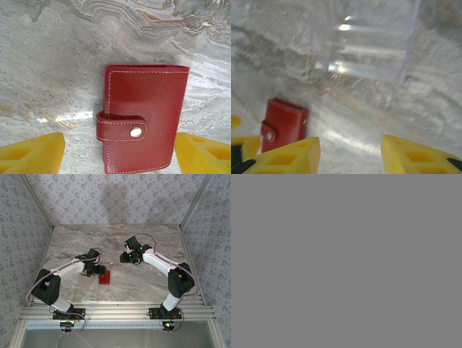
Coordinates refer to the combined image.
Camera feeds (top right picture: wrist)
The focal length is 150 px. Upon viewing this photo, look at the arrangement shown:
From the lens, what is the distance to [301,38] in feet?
0.743

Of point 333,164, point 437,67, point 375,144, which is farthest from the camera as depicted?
point 333,164

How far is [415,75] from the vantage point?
6.77 inches

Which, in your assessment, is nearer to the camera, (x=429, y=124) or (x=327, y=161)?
(x=429, y=124)

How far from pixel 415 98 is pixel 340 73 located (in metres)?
0.101

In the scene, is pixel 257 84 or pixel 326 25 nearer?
pixel 326 25

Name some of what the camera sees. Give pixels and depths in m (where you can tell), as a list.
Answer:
- faint clear plastic rectangle (364, 43)
- card holder (283, 124): 0.232 m

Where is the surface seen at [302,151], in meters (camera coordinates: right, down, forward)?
(-0.021, 0.031, 0.072)

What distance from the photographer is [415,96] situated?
17.4 cm

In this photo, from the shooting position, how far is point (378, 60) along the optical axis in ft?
0.612

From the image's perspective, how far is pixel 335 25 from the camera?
204 mm

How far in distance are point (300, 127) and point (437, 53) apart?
0.204m

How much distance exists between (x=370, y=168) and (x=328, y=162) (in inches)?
2.58

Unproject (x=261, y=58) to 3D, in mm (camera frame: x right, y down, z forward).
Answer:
(-148, -49, 261)

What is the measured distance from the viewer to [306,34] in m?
0.222

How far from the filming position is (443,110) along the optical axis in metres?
0.165

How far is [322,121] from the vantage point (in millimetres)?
226

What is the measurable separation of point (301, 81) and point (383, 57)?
129 millimetres
